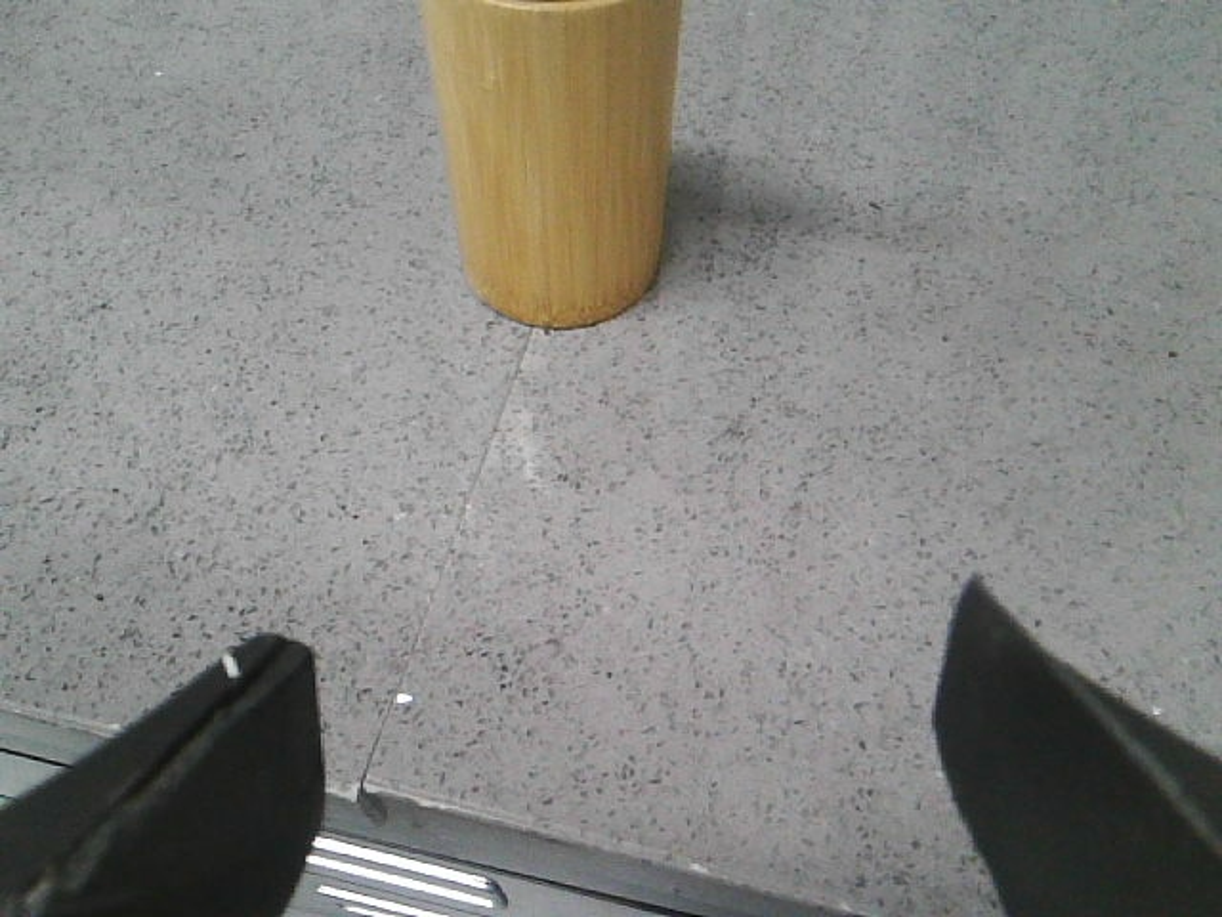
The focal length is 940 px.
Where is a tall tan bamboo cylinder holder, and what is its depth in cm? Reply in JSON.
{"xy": [554, 90], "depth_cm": 27.5}
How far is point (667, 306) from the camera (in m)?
0.368
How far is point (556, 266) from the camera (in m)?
0.334
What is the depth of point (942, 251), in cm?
38.5
